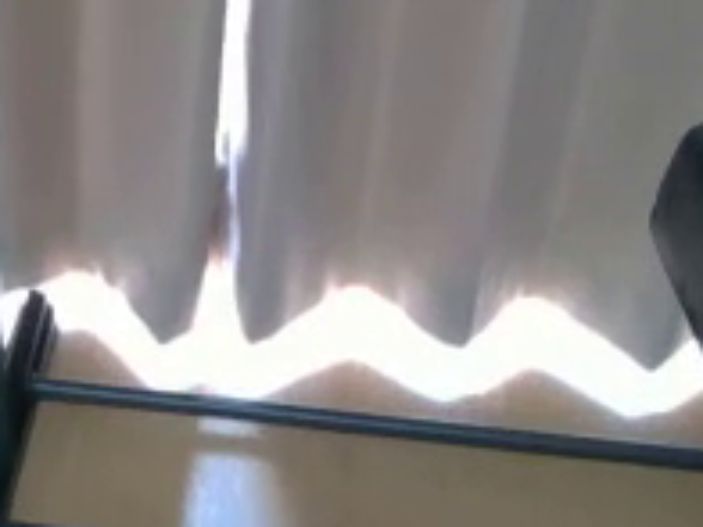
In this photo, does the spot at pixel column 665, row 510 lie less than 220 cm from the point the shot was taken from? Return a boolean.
True
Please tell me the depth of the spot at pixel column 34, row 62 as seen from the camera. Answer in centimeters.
98.6 cm
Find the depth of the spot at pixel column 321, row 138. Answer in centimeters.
102.6 cm
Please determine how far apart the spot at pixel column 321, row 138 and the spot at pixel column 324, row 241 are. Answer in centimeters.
11.4 cm
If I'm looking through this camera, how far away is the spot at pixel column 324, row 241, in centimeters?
109.8 cm
